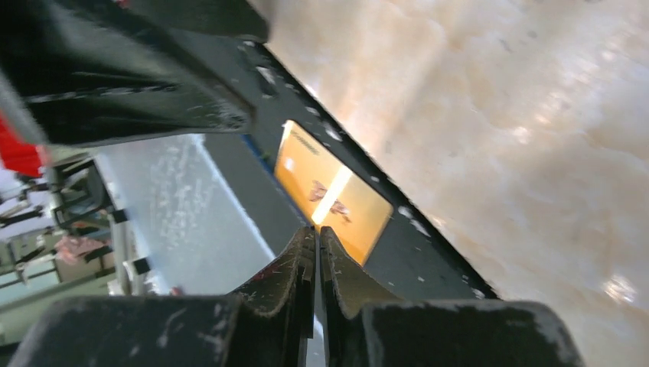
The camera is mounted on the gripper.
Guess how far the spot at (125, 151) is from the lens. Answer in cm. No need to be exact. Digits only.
52
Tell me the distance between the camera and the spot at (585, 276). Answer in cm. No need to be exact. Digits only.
11
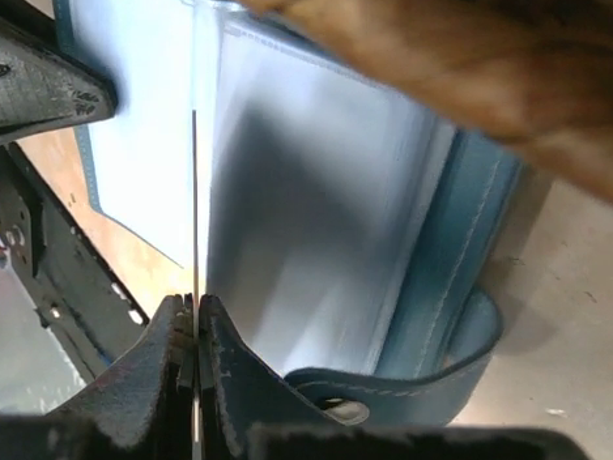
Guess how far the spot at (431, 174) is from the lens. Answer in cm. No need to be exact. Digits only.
12
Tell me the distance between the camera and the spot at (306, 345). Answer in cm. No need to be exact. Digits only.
16
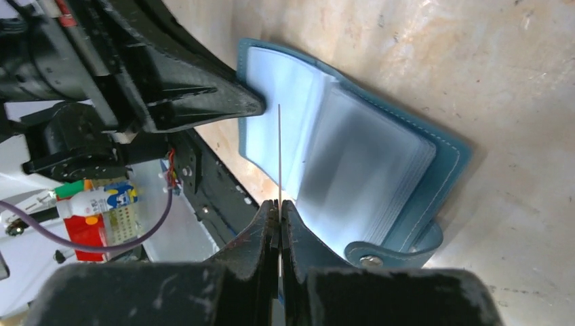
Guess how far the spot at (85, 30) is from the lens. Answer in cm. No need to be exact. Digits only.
16
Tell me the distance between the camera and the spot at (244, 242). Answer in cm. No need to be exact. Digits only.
9
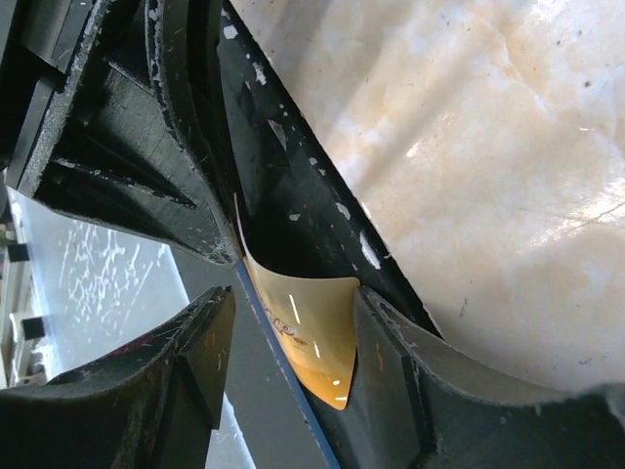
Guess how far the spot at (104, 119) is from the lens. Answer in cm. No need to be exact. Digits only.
14
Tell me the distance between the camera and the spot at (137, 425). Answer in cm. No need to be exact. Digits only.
7
